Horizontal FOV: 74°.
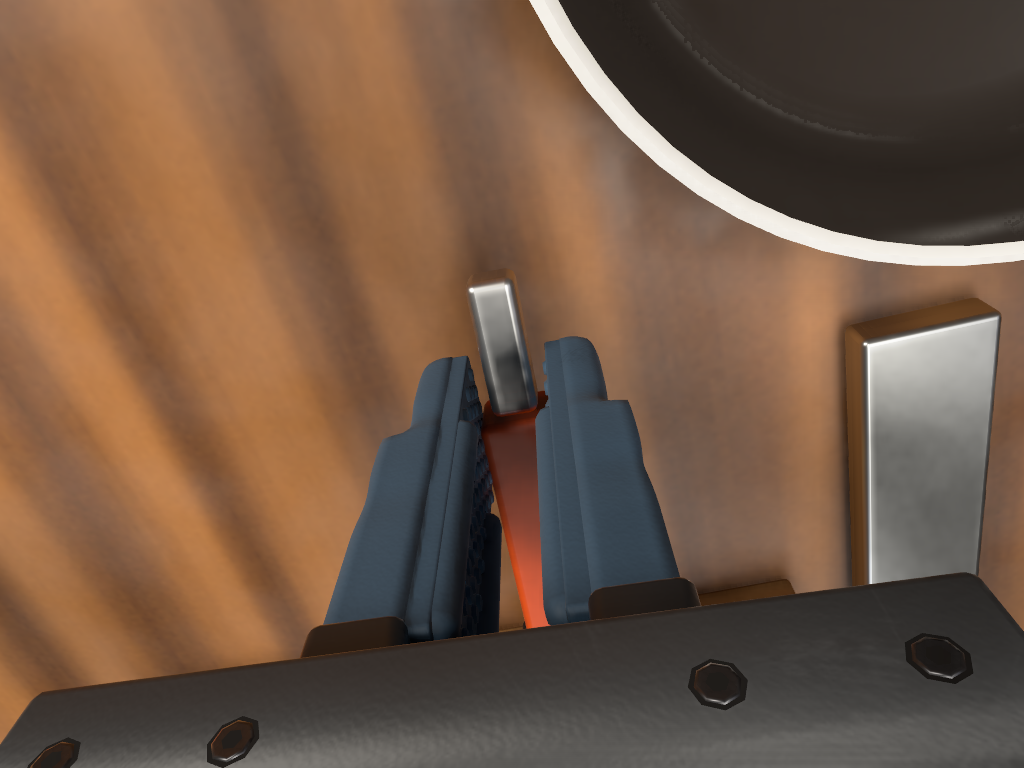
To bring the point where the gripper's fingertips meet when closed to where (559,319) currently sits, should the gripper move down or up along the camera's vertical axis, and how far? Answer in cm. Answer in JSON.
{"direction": "up", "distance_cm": 2.2}

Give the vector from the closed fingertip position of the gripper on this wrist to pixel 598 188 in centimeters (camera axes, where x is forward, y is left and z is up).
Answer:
(1.5, -2.0, 5.2)

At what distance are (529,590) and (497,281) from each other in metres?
0.073

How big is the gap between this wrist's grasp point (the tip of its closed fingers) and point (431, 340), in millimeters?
45

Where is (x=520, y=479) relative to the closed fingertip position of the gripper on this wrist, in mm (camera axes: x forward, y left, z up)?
(-7, -1, -17)

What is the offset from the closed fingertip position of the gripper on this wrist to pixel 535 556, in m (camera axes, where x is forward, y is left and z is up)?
(0.001, -0.004, -0.035)

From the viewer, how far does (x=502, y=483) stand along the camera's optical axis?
147 mm

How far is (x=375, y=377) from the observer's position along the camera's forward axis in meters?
0.194

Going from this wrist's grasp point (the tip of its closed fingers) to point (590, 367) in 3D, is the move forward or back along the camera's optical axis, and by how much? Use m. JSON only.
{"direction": "back", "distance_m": 0.022}

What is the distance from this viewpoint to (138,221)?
0.173 m

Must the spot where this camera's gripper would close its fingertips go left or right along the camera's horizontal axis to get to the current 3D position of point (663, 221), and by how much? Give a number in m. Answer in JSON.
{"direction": "right", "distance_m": 0.037}

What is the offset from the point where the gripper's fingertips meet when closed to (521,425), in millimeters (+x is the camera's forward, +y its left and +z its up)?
(-12, -1, -5)

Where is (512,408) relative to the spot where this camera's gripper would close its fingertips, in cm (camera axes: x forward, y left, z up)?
(-1.0, 0.1, -0.1)

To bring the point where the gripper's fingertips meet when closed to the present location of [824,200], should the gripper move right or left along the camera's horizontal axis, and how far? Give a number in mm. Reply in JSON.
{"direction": "right", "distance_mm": 58}

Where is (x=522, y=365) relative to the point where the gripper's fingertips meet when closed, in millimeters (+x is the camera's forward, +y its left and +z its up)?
(-14, -1, 8)

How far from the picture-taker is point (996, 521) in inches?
8.57

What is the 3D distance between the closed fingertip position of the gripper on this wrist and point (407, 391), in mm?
53

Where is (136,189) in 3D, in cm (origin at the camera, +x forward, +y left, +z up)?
(16.9, 9.3, 4.8)
